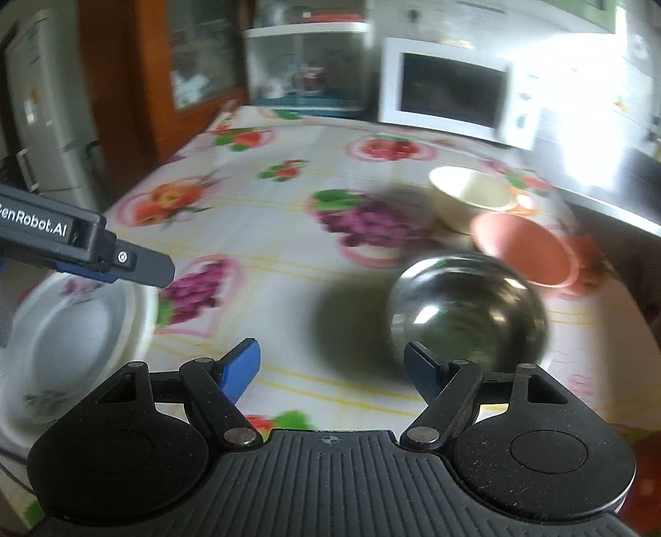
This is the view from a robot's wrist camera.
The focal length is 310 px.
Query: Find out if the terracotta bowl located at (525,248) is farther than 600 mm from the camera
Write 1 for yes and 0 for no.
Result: 0
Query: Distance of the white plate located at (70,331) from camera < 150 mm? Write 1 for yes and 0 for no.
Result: 0
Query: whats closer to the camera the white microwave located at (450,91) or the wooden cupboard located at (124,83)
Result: The wooden cupboard.
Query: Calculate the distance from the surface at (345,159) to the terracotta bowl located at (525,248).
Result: About 346 mm.
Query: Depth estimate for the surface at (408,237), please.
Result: About 356 mm.
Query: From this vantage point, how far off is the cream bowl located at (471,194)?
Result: About 390 mm.
